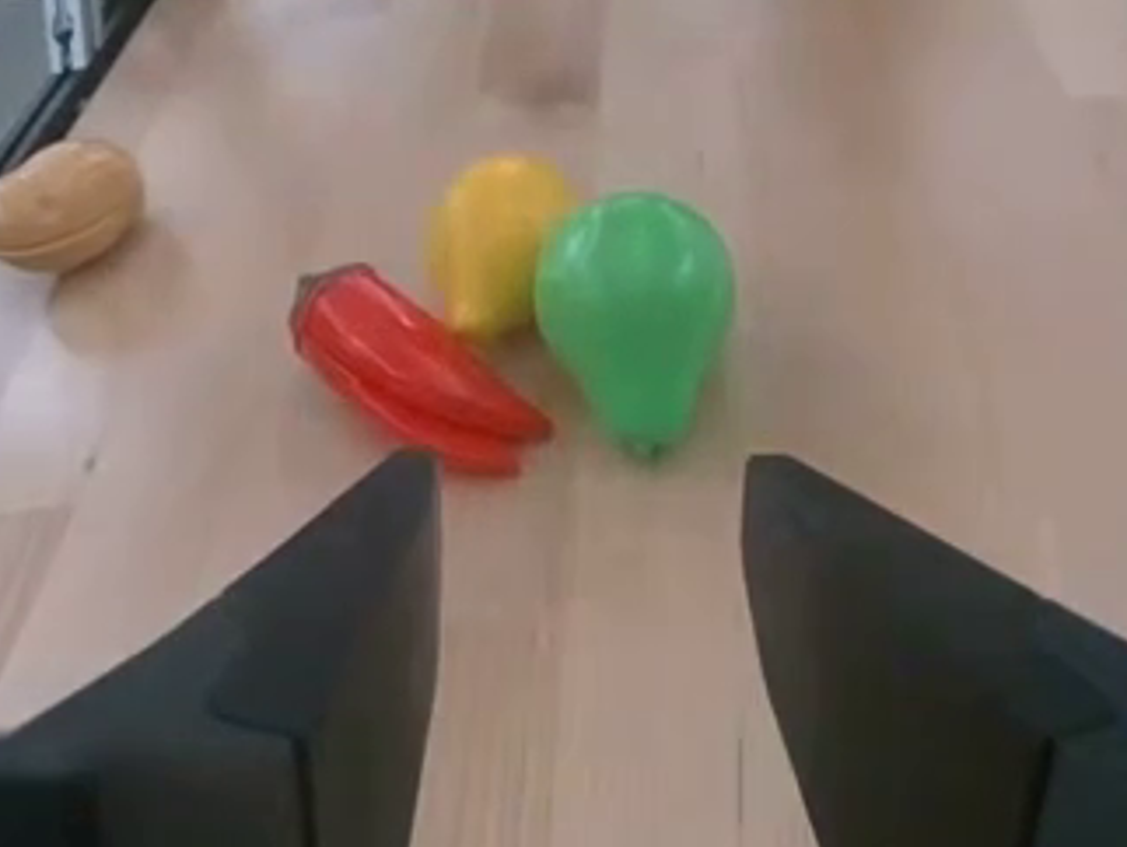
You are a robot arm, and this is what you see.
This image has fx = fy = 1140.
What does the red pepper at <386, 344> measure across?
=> 2.5 cm
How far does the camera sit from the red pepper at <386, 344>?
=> 29.6 cm
